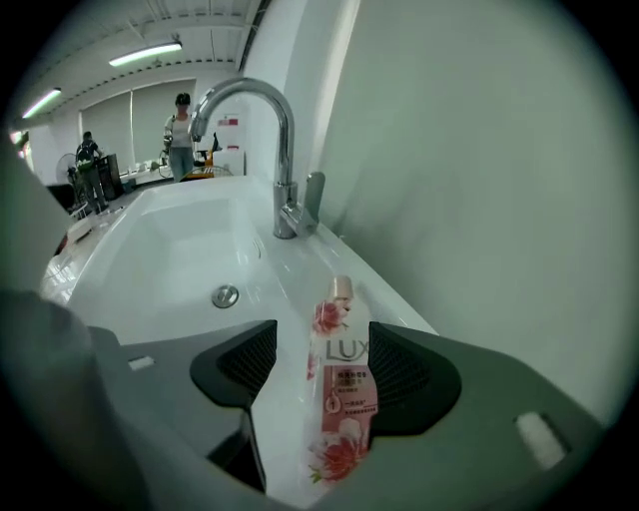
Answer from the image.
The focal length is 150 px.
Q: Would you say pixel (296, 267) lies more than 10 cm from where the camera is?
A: yes
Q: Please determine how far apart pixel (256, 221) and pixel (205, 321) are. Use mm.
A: 255 mm
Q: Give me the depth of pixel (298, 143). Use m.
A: 0.425 m
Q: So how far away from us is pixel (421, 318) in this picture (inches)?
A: 6.3 in
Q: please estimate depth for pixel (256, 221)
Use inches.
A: 13.2 in
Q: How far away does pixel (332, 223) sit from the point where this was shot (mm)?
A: 482 mm
